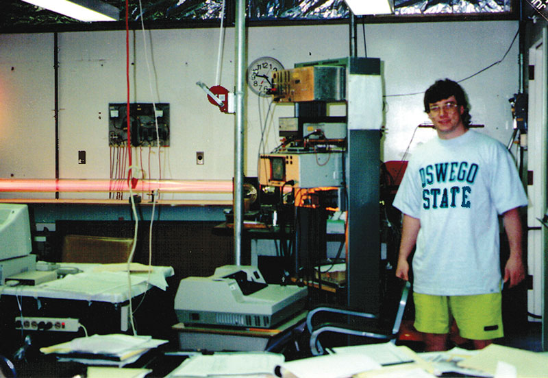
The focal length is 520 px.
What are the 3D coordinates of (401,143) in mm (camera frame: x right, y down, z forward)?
(1318, -469, 5430)

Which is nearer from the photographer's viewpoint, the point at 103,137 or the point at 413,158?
the point at 413,158

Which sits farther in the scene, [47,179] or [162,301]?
[47,179]

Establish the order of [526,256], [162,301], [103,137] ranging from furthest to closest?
1. [103,137]
2. [526,256]
3. [162,301]

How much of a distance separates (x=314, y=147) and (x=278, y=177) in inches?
12.9

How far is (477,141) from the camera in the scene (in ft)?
7.72

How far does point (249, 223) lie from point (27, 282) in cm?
211

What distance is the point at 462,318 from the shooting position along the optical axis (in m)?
2.33

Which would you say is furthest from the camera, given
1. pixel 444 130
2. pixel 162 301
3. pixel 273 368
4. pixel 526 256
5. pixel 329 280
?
pixel 526 256

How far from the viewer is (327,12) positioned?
5.44 m

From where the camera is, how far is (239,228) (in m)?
3.32

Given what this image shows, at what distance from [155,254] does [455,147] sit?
142 inches

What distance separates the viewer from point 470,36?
17.3 feet

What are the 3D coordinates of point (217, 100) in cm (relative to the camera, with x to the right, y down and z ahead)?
(-36, -56, 329)

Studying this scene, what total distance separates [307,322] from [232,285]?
0.38 meters

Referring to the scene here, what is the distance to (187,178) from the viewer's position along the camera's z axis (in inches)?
225

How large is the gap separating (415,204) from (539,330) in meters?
2.46

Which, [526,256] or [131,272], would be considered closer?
[131,272]

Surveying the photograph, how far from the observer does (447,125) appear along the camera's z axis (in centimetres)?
238

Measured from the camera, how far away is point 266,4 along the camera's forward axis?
549 cm

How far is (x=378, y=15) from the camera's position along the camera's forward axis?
5.38 m

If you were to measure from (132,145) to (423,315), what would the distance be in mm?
4147

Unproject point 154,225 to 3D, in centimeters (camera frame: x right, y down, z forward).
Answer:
(-122, 37, 532)
